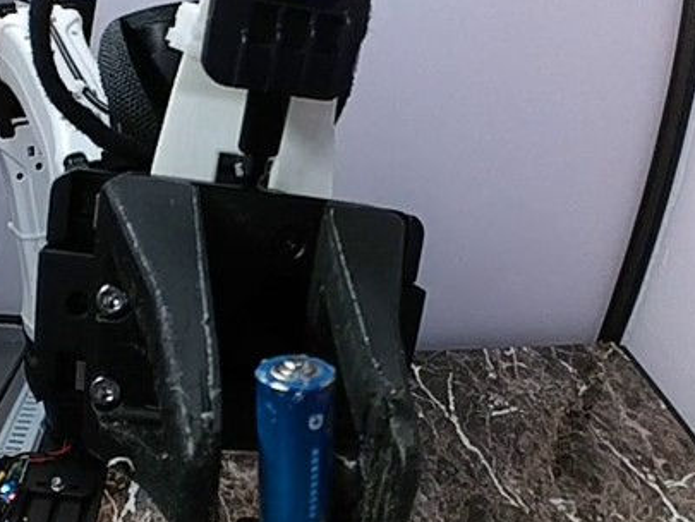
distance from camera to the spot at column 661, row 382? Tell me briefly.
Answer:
782 millimetres.
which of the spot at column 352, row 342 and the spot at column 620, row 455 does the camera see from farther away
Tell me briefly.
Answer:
The spot at column 620, row 455 lies farther out.
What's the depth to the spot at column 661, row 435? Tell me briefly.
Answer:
It's roughly 666 millimetres from the lens.
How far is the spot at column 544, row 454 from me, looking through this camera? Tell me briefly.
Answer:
Maybe 632 millimetres.
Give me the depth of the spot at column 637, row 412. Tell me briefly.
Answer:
That's 704 millimetres.
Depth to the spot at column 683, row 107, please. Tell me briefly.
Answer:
About 724 millimetres.
